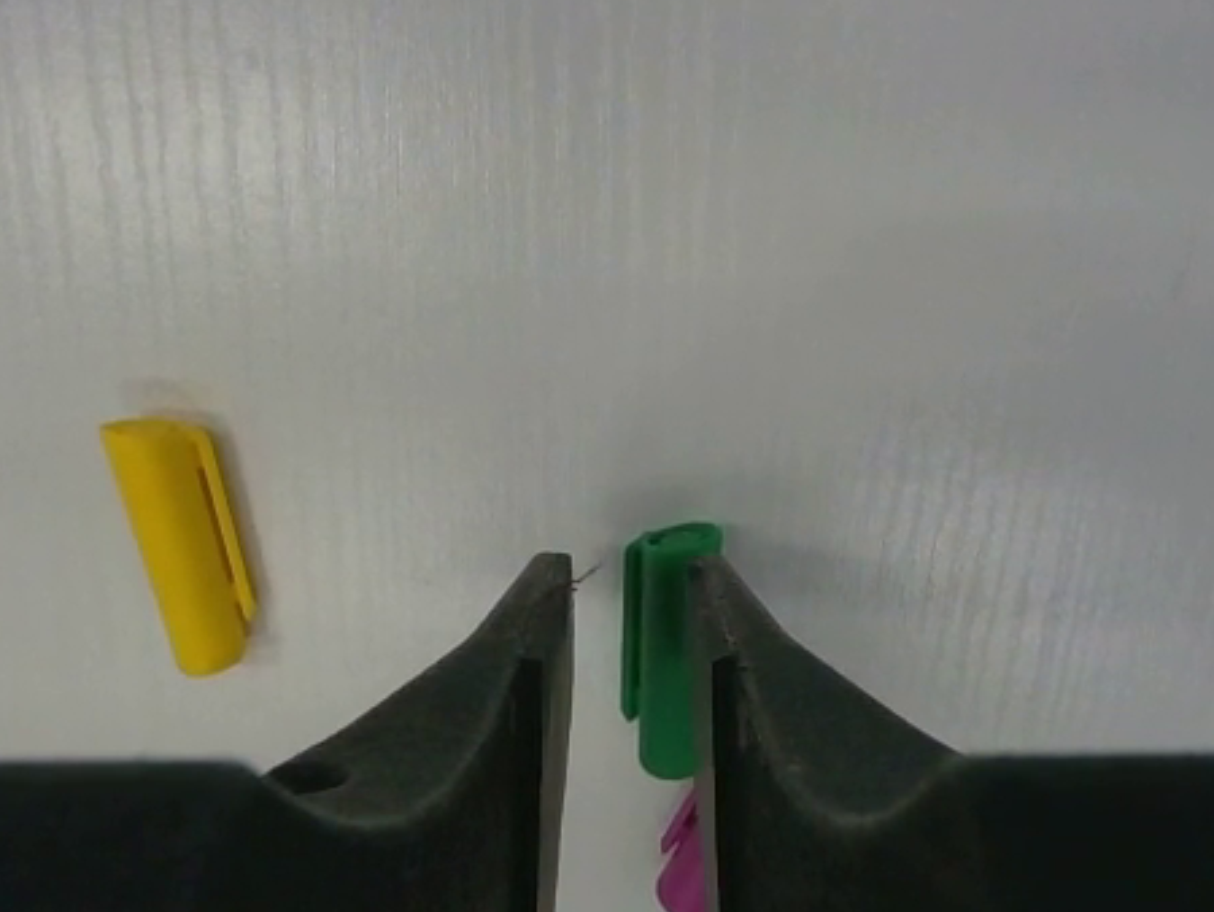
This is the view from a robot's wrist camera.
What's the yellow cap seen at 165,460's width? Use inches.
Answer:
It measures about 0.6 inches.
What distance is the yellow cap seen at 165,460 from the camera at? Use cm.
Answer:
I'd say 15.6 centimetres.
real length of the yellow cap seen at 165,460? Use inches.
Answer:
Best guess, 1.6 inches.
